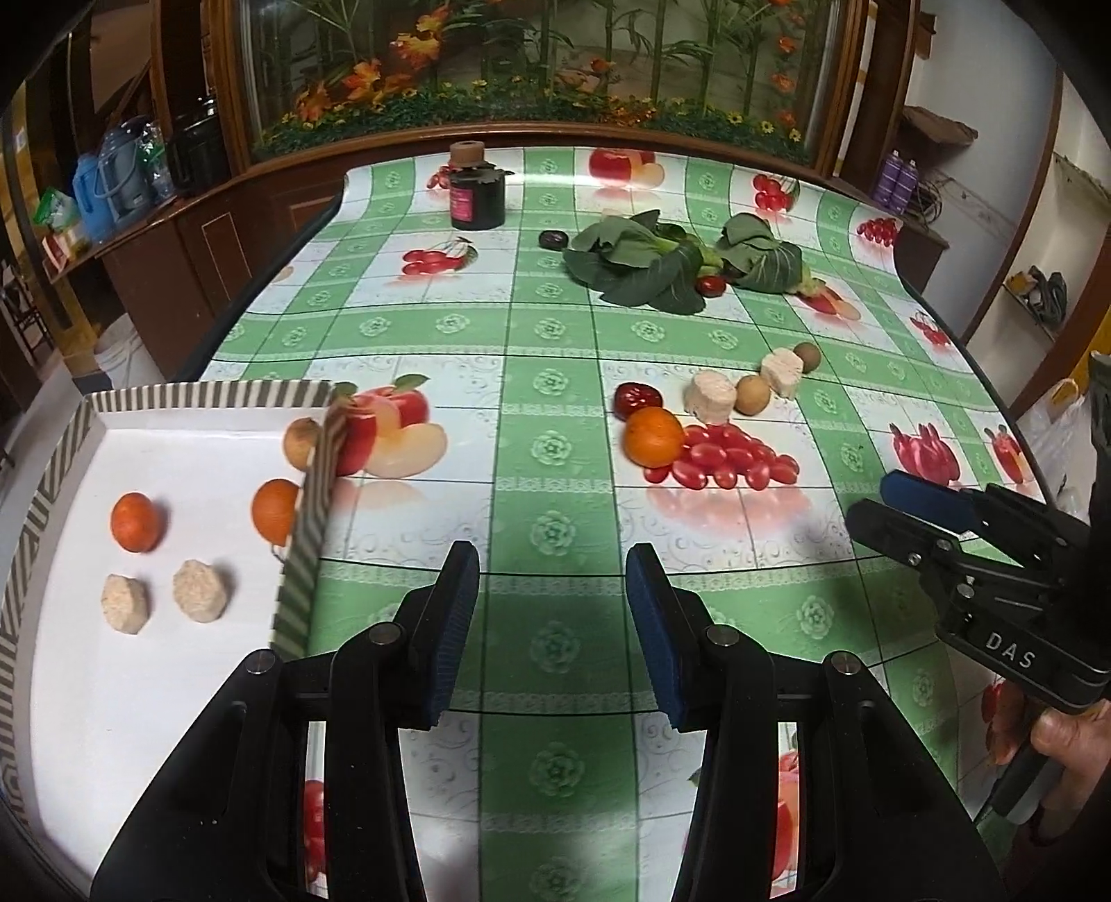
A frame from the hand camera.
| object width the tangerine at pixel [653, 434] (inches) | 1.2 |
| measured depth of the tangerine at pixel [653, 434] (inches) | 7.9 |
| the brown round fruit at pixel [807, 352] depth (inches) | 10.3 |
